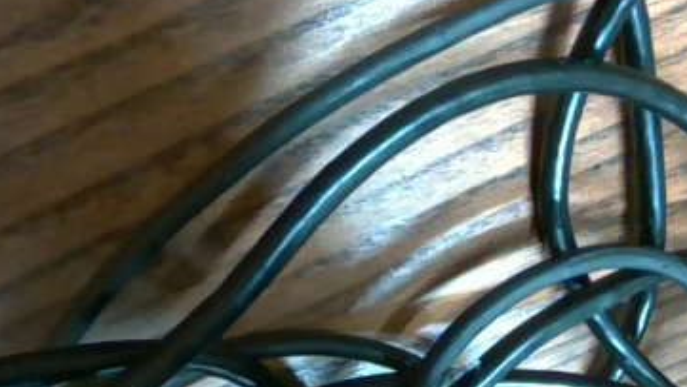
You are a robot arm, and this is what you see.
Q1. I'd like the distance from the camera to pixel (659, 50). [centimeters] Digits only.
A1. 9.9

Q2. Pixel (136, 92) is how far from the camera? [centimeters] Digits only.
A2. 8.4

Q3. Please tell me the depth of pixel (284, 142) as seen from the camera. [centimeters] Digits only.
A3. 9.0

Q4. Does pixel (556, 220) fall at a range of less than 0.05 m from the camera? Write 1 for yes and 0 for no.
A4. 0

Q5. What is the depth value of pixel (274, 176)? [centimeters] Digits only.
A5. 9.3

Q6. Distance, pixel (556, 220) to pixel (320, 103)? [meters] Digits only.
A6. 0.045

